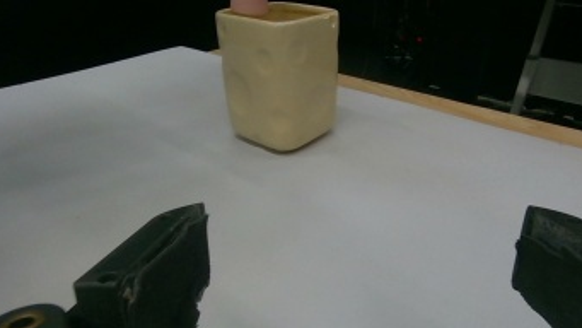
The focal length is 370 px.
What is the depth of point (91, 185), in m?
0.295
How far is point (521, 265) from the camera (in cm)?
8.8
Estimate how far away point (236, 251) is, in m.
0.236
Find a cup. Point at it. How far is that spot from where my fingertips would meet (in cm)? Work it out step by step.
Where the fingertips would meet: pixel (353, 226), depth ≈ 11.2 cm
Cup: pixel (279, 72), depth ≈ 28.8 cm
Ahead = object depth - fingertip depth = 28.8 - 11.2 = 17.6 cm
Right of the fingertips ≈ -4.3 cm
Down from the fingertips ≈ -10.9 cm
Distance = √(ahead² + right² + down²) = √(17.6² + (-4.3)² + (-10.9)²) = 21.1 cm
